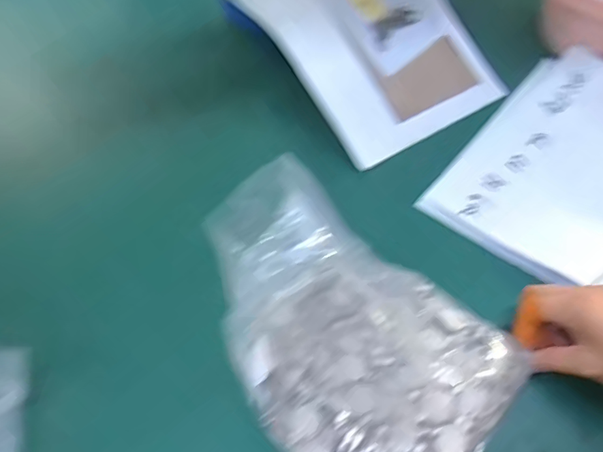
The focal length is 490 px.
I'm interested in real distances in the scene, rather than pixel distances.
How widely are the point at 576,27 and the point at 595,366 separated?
41.9cm

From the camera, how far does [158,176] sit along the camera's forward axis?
655 millimetres

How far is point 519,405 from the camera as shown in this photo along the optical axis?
1.095ft

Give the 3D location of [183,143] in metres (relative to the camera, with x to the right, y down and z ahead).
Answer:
(-0.141, -0.100, 0.650)

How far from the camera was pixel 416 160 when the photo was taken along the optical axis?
0.496 metres

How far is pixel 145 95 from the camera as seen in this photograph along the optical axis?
0.643 metres

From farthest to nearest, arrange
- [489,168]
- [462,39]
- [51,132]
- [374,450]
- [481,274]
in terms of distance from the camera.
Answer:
[51,132], [462,39], [489,168], [481,274], [374,450]

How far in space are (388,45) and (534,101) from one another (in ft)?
0.601

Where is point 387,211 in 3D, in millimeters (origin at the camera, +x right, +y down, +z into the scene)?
(85, -13, 469)

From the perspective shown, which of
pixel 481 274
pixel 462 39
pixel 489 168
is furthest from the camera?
pixel 462 39

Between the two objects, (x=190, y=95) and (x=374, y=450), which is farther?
(x=190, y=95)

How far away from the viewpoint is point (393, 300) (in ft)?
1.186

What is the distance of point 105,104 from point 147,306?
0.247m

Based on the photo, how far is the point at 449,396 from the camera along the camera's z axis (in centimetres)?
29.7

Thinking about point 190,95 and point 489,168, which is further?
point 190,95

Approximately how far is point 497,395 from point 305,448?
135 mm

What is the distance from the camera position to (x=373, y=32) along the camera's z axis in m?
0.532

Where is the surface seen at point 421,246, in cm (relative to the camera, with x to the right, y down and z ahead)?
(11.7, 2.0, 45.9)

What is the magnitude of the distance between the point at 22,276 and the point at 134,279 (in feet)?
0.368

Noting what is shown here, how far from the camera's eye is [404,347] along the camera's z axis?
0.326 meters

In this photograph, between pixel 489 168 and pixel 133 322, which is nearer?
pixel 489 168

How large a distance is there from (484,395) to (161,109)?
20.19 inches

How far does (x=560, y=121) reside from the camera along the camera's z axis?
1.713 feet
